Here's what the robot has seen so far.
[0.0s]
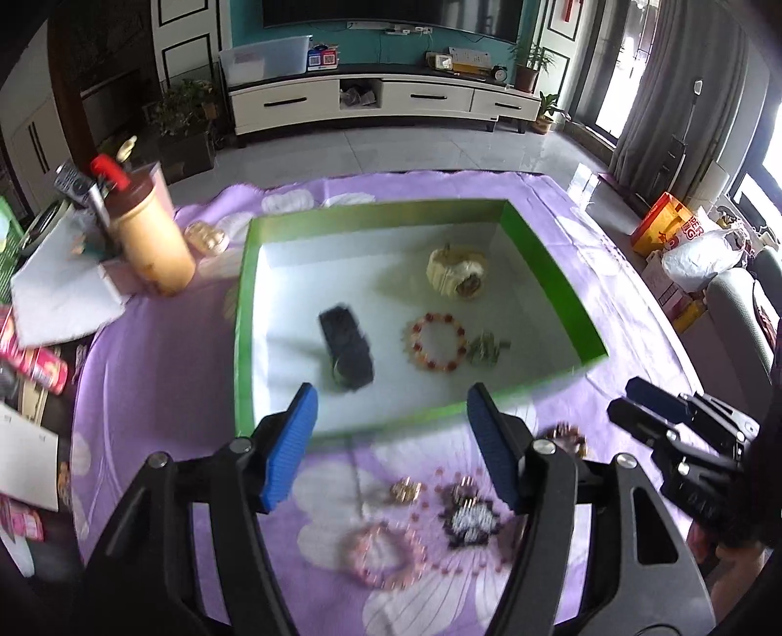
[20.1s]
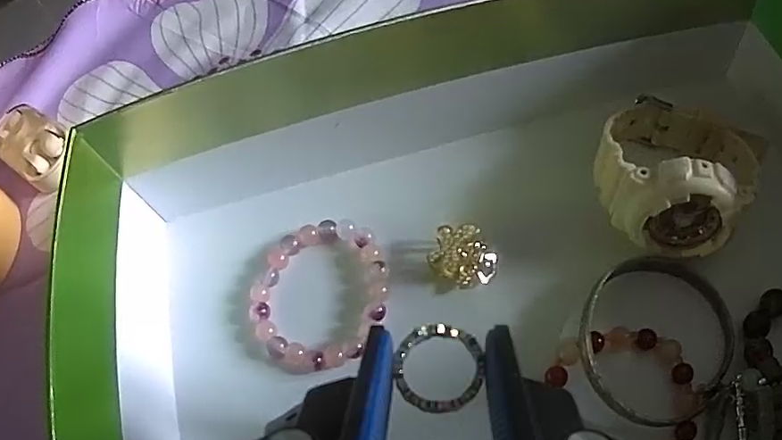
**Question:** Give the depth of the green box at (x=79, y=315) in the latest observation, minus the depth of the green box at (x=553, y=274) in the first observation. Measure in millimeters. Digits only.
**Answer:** -115

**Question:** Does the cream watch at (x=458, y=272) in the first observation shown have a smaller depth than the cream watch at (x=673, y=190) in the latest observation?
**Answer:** no

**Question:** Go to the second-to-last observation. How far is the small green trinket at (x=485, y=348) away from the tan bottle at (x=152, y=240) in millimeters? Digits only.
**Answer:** 353

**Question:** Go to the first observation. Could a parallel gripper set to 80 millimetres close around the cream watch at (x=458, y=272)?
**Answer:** yes

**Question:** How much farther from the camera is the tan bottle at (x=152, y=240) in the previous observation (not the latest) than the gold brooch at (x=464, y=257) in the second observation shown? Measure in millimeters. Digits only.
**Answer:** 37

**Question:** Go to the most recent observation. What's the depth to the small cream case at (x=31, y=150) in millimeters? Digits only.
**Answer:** 240

